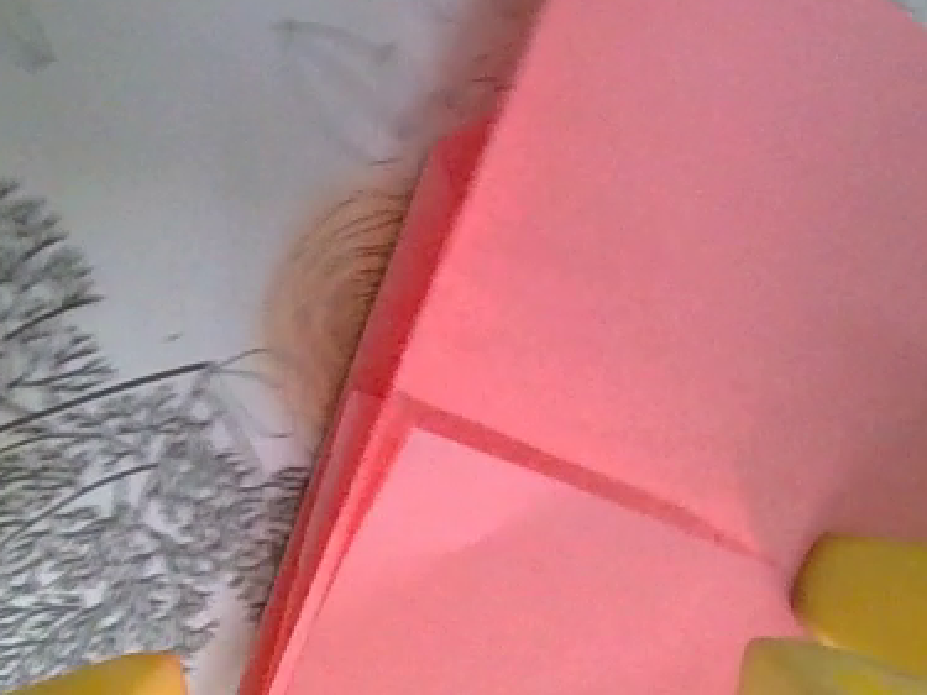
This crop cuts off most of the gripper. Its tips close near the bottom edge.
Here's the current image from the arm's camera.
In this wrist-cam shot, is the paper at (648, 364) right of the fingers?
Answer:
Yep.
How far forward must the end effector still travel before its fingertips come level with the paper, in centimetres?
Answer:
7.3 cm.
